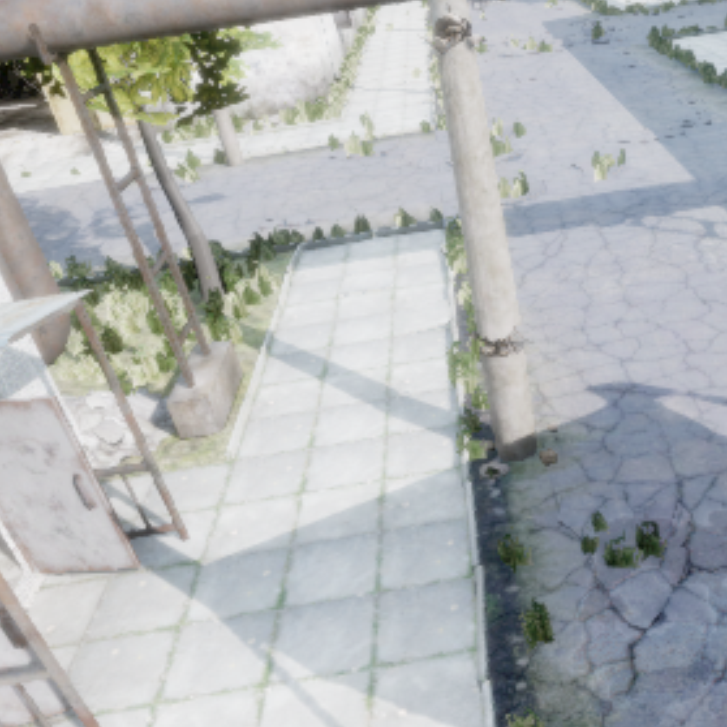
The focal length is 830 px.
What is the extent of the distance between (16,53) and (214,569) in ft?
19.4

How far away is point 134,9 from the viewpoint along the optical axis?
389 inches

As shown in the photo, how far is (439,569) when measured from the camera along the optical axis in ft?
27.9

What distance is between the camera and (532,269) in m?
15.1

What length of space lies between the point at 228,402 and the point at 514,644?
21.4 feet

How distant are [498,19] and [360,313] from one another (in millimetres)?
35720

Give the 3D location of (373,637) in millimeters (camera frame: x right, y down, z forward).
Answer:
(123, 2635, 7889)

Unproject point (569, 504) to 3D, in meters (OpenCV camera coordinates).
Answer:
(2.26, 1.54, 8.78)

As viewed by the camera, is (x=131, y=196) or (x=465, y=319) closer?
(x=465, y=319)

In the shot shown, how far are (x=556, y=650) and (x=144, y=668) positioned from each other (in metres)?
3.98

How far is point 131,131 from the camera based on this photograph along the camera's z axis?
32.1 meters

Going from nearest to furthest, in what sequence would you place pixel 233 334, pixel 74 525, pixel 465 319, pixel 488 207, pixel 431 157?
1. pixel 488 207
2. pixel 74 525
3. pixel 465 319
4. pixel 233 334
5. pixel 431 157

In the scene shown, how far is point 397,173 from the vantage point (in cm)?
2243

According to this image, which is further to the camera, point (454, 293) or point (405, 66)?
point (405, 66)

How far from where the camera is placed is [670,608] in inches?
284

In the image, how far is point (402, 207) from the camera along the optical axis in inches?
779

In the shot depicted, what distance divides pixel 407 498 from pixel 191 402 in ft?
12.0

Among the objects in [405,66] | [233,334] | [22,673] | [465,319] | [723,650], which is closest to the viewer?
[723,650]

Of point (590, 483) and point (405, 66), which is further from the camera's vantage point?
point (405, 66)

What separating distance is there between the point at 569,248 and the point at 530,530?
26.9 feet

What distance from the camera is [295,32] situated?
101 ft

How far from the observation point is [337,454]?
1097cm

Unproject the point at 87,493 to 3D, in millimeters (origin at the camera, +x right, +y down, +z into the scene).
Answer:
(-2739, 1394, 9214)
